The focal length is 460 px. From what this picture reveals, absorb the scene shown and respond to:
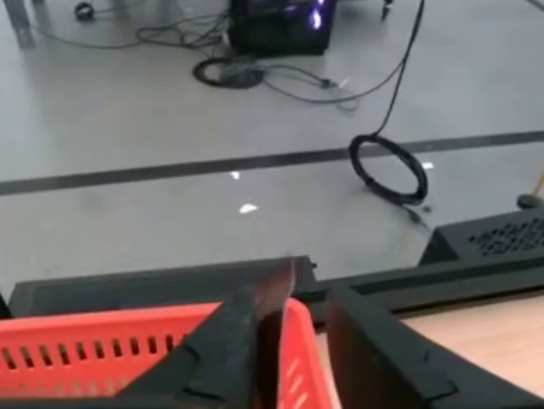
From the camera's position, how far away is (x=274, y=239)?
1400 millimetres

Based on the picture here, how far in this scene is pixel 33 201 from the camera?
145.0 centimetres

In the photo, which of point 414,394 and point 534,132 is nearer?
point 414,394

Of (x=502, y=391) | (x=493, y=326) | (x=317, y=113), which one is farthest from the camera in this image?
(x=317, y=113)

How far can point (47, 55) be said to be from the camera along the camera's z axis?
2146 mm

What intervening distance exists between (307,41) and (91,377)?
227.8 cm

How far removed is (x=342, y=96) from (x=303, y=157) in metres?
0.479

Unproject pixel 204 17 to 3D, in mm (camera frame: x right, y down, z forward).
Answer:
(-379, -1031, 2547)

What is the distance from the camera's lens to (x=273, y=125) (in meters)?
1.844

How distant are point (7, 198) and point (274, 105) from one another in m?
1.084

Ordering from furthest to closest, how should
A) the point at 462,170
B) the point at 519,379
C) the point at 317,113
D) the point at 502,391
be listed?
the point at 317,113, the point at 462,170, the point at 519,379, the point at 502,391

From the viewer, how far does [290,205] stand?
151.6 cm

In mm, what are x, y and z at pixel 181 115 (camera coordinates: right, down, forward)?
(-370, -361, 1856)

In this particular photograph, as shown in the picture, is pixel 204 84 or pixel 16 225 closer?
pixel 16 225

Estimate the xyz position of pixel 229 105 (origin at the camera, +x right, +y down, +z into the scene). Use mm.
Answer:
(-181, -413, 1929)

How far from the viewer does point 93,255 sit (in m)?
1.309

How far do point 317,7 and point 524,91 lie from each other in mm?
1035

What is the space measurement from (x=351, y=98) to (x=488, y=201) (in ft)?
2.426

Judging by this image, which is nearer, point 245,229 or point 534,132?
point 245,229

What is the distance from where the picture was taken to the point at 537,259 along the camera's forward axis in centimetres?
26.0

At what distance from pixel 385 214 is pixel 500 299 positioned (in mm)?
1284

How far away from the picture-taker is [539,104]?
2.114 metres

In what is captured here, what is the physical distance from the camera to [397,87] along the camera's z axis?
6.866 feet
